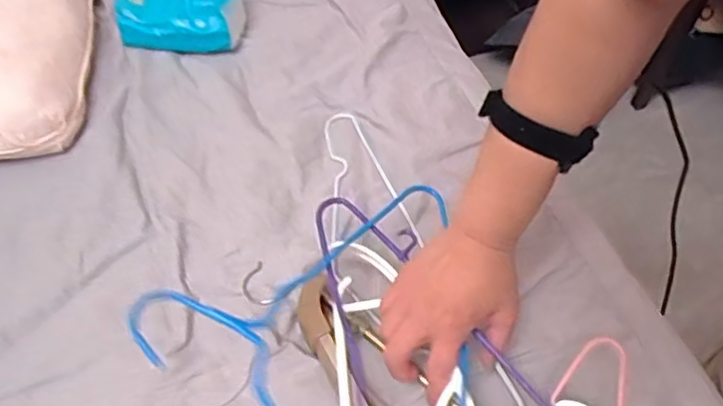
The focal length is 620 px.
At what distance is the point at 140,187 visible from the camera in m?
0.642

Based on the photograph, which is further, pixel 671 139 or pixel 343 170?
pixel 671 139

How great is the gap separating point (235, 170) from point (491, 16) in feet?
4.222

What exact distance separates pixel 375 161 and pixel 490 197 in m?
0.251

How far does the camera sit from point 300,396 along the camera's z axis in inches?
20.39

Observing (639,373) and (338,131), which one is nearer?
(639,373)

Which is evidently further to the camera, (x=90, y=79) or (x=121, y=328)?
(x=90, y=79)

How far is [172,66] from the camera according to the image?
0.769 m

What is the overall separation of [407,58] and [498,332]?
0.407 m

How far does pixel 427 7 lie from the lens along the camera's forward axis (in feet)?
2.881

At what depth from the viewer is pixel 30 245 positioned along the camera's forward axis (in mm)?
603

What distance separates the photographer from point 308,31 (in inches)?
31.72

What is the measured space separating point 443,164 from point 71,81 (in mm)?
406

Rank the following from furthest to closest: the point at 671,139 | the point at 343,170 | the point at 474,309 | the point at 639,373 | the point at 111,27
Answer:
the point at 671,139
the point at 111,27
the point at 343,170
the point at 639,373
the point at 474,309

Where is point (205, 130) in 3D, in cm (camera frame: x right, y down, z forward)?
(-16.9, -8.0, 69.3)

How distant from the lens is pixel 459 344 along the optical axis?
471 mm

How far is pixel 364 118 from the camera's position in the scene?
2.350ft

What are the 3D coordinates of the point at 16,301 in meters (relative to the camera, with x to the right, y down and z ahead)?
(-0.304, 0.088, 0.568)

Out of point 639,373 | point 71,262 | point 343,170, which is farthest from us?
point 343,170

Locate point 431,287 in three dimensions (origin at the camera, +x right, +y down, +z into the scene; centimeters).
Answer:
(5.6, 6.8, 48.6)

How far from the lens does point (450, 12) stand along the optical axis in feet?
5.111

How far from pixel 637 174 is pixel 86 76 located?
1.028m

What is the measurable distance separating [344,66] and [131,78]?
249 millimetres
